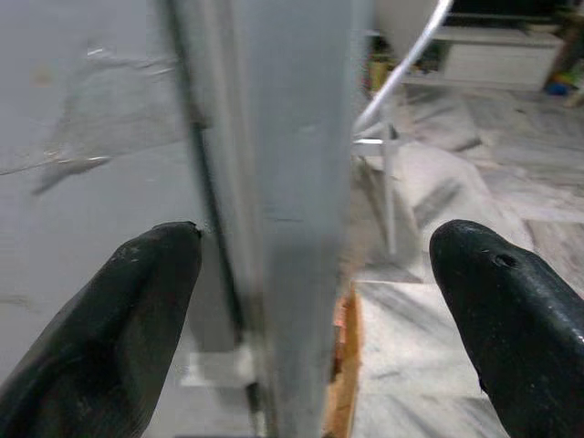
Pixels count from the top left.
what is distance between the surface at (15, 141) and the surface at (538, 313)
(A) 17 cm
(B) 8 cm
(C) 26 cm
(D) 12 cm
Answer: (D) 12 cm
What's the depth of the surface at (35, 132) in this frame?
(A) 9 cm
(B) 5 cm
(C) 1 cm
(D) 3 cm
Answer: (A) 9 cm
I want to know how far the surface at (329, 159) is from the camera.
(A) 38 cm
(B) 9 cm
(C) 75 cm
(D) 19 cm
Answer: (B) 9 cm
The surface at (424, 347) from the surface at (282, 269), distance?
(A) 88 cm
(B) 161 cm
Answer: (A) 88 cm
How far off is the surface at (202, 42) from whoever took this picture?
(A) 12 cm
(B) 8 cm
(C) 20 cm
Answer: (B) 8 cm
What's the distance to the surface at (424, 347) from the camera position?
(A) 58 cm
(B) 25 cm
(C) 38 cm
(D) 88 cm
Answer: (D) 88 cm
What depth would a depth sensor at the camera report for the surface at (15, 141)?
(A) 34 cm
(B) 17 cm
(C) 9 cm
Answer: (C) 9 cm
